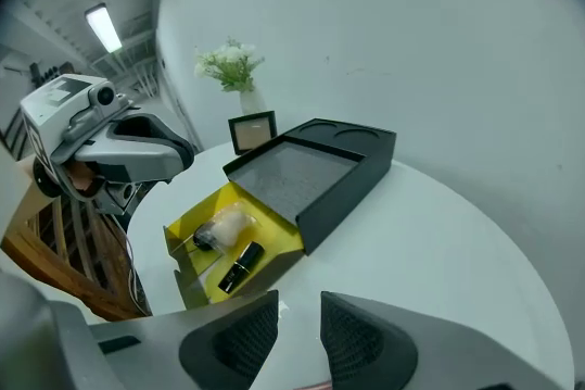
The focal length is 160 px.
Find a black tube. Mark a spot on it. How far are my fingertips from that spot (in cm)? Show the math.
Where the fingertips would meet: at (292, 289), depth ≈ 10.7 cm
Black tube: at (238, 265), depth ≈ 19.6 cm
Ahead = object depth - fingertip depth = 19.6 - 10.7 = 8.9 cm
Right of the fingertips ≈ -7.5 cm
Down from the fingertips ≈ 1.4 cm
Total distance = sqrt(ahead^2 + right^2 + down^2) = sqrt(8.9^2 + (-7.5)^2 + 1.4^2) = 11.7 cm
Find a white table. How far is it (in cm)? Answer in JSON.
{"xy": [443, 265], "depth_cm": 16.8}
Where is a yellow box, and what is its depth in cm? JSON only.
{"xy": [268, 223], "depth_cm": 26.3}
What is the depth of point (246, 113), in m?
0.42
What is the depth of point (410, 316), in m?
0.06
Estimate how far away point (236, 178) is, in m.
0.27
